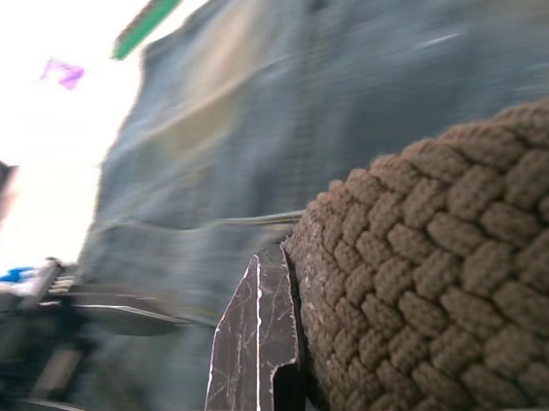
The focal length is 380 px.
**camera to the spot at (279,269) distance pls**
7.4 cm

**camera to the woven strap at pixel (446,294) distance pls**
5.4 cm

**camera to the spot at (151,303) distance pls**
16.6 cm

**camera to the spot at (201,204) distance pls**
21.4 cm

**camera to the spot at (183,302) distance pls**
17.6 cm

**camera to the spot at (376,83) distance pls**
15.6 cm

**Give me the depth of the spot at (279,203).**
16.8 cm

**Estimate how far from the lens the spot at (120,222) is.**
27.5 cm

